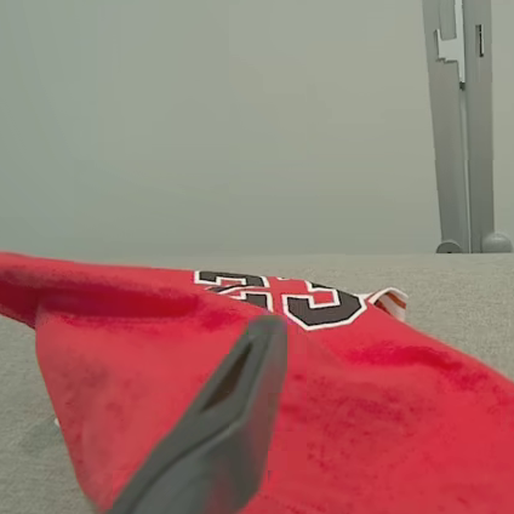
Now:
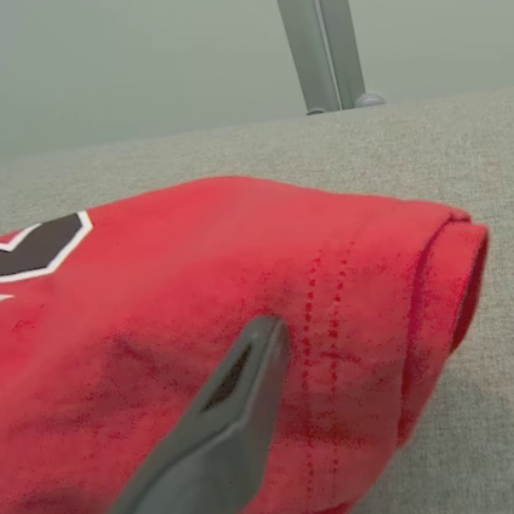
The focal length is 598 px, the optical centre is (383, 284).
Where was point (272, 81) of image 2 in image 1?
[422, 215]
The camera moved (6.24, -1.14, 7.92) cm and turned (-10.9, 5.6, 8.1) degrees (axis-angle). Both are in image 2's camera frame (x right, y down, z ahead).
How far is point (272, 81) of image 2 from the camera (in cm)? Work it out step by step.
Same point in image 1: (422, 215)
Lens distortion: small
Without the rotation = (422, 215) rotated by (10.9, -5.6, -8.1) degrees = (345, 95)
Parallax in x = 345 − 272 = 73 px
Pixels from centre = 345 − 383 = -38 px
Depth = (focal length × move right − pixels from centre × move ahead) ÷ parallax = (598 × 6.24 − (-38) × 7.92) ÷ 73 = (3731.52 − (-300.96)) ÷ 73 = 4032.48 ÷ 73 = 55.2 cm
